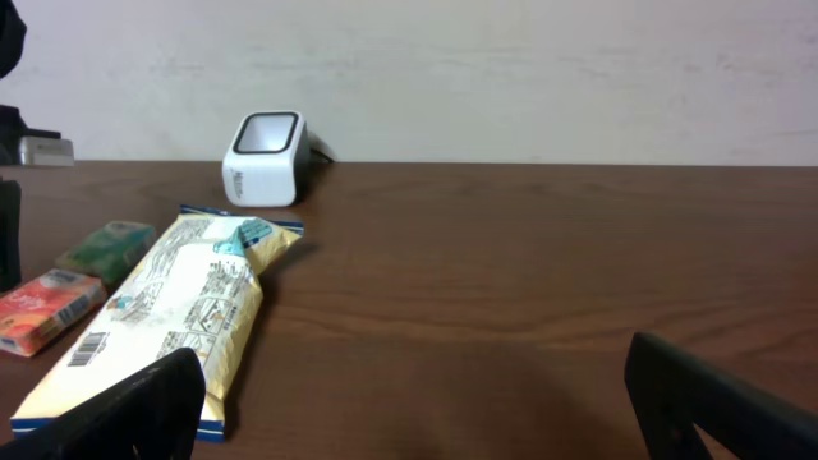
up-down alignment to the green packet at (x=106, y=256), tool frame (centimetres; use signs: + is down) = 11.2
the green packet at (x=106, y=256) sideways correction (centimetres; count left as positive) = 28.1
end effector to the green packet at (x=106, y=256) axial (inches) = 10.4
